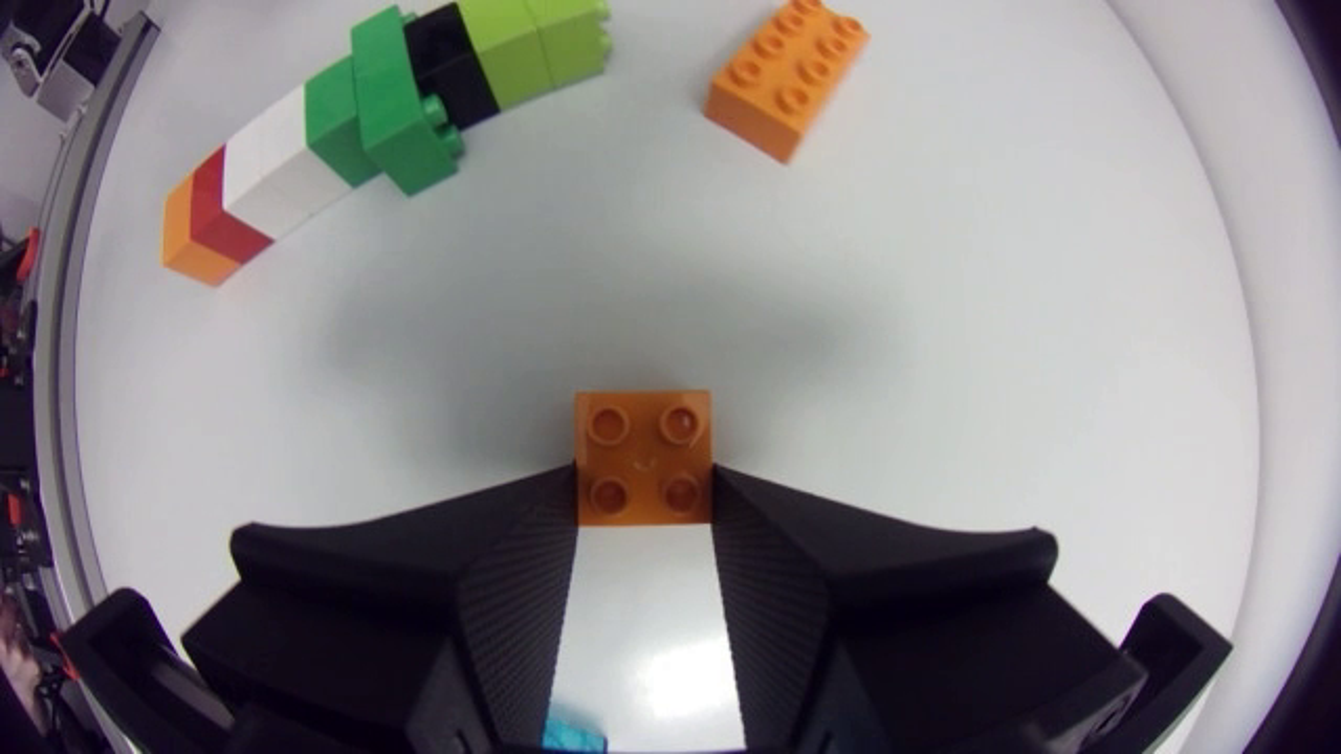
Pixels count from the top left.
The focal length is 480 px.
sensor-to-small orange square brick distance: 4 inches.
